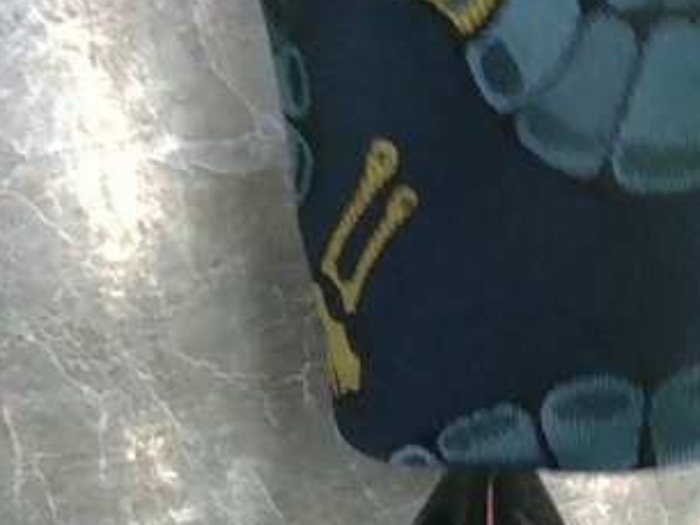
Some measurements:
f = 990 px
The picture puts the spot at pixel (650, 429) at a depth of 0.085 m.
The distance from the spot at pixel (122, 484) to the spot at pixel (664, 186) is 0.096 m.
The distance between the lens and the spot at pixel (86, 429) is 0.145 m.
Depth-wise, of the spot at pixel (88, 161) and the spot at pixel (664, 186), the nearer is the spot at pixel (664, 186).
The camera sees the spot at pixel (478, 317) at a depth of 0.091 m.
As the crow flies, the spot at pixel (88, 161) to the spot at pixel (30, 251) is 0.014 m.
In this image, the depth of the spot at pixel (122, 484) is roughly 0.147 m.
